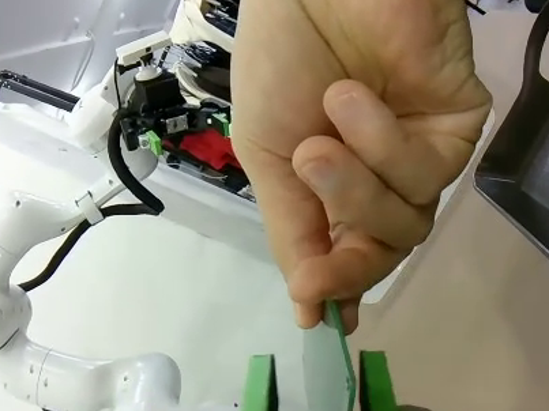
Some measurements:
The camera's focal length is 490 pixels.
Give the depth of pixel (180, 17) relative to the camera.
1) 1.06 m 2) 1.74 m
2
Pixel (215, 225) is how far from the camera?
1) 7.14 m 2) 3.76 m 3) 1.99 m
3
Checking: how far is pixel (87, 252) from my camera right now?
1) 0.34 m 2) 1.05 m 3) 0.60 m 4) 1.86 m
4
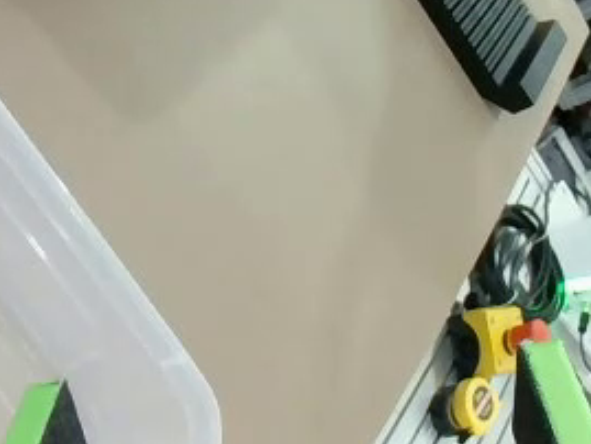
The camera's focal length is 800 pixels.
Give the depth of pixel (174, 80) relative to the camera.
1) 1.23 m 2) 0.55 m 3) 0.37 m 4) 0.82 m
2
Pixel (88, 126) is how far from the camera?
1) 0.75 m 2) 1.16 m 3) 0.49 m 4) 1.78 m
3
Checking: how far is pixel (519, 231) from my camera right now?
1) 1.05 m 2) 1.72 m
1
